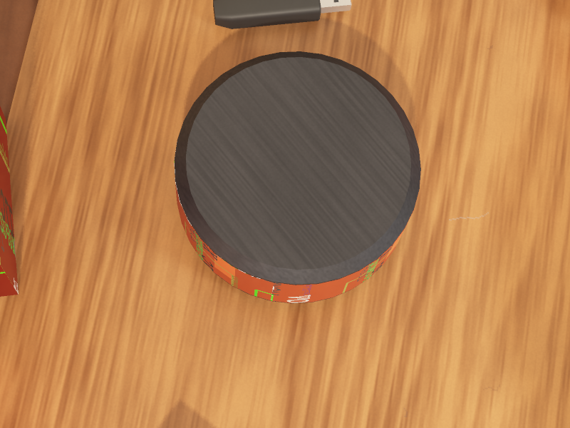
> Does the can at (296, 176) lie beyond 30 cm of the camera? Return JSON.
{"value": true}
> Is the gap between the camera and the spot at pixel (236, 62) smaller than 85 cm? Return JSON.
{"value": true}
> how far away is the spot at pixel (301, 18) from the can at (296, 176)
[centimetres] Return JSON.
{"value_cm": 8.0}
